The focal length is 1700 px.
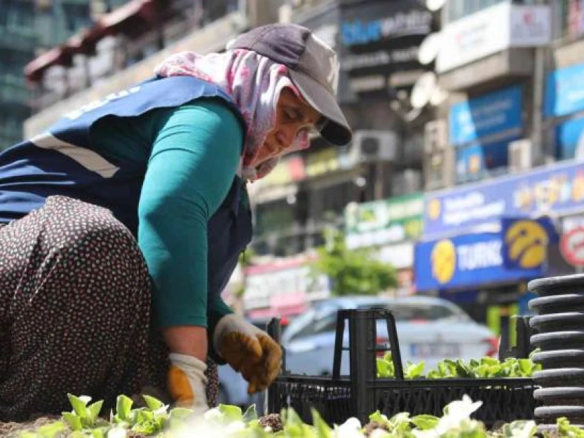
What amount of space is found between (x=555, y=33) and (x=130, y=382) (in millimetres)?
33301

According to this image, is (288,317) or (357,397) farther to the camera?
(288,317)

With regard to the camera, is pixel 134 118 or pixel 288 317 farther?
pixel 288 317

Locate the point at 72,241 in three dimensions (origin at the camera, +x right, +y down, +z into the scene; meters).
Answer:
(-0.40, 0.04, 3.11)

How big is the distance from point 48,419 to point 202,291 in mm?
470

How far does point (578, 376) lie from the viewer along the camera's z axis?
10.4ft

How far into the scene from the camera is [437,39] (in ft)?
133

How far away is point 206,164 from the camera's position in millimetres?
3289

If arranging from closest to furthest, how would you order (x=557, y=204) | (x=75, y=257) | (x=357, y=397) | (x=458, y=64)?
(x=75, y=257)
(x=357, y=397)
(x=557, y=204)
(x=458, y=64)

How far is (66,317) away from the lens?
3124 mm

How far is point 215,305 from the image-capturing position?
149 inches

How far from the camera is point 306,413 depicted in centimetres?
384

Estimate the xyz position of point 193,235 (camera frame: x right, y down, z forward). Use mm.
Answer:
(-188, 31, 3232)

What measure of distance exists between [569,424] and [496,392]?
3.63ft

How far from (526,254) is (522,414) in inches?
1143

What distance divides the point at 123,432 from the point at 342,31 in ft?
137

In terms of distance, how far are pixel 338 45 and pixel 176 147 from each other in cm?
4103

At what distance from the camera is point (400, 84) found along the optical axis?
43.1 metres

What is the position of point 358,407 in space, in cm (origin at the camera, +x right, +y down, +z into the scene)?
(14, 41, 367)

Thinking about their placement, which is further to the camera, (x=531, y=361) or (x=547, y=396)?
(x=531, y=361)

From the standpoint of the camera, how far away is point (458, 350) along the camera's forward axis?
16397 mm

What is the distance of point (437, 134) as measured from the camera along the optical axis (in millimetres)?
41831

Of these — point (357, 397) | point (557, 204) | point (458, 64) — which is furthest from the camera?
point (458, 64)
